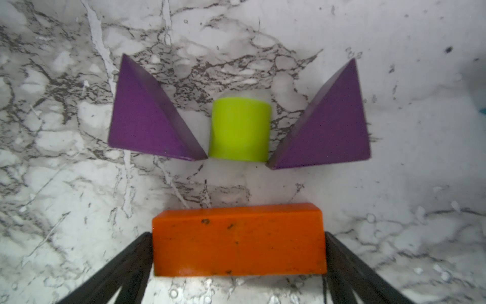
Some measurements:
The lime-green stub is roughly 33 millimeters across.
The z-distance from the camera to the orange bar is 86 millimeters.
